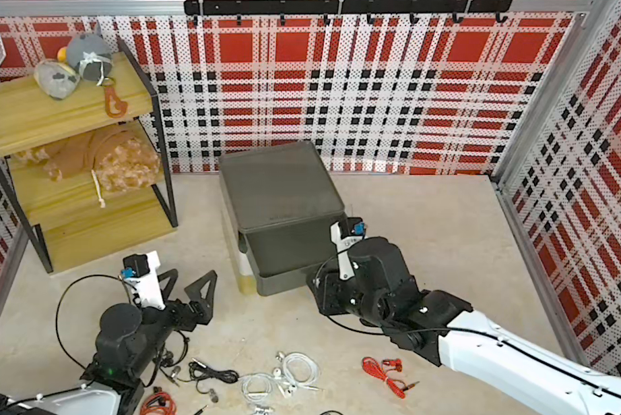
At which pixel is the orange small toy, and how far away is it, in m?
(114, 106), 0.874 m
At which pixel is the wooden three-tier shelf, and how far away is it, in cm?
(85, 174), 95.5 cm
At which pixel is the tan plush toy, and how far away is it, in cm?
(116, 160), 89.8 cm
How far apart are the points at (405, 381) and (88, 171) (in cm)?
71.3
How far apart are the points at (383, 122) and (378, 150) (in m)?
0.089
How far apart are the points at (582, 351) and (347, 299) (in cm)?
61.1
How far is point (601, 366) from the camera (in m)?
0.945
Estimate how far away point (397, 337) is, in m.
0.611
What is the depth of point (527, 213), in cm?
118.5
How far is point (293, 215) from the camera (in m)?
0.883
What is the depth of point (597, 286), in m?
0.952
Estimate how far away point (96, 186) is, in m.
0.960
